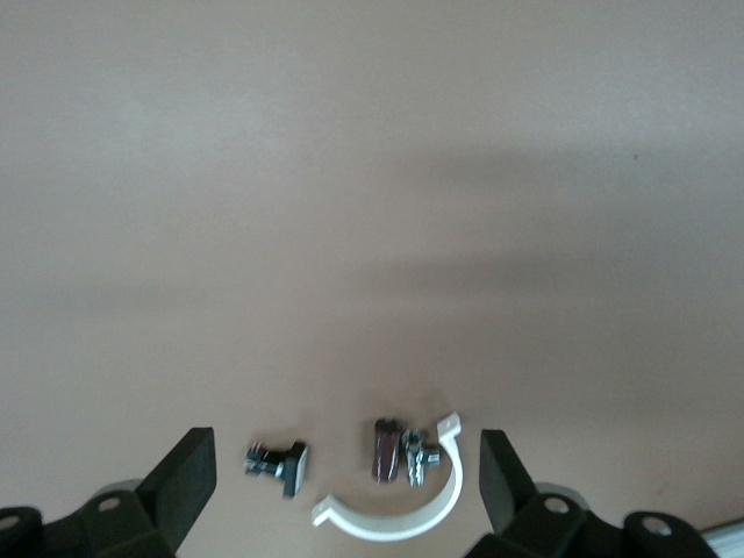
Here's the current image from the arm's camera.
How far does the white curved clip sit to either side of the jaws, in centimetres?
Right 0.8 centimeters
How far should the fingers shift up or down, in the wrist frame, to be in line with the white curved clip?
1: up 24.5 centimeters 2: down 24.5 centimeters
2
